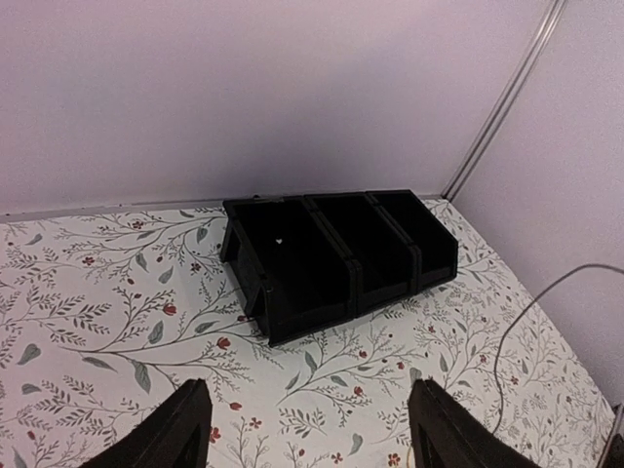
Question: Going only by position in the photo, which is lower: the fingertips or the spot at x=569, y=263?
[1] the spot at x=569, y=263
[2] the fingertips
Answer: [2]

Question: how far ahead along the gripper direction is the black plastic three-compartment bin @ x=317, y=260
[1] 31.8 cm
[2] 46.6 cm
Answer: [1]

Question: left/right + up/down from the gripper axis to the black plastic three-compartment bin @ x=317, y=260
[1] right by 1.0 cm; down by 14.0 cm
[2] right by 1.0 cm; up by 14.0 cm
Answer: [1]

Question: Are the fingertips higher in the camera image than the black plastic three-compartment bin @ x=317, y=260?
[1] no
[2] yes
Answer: [1]

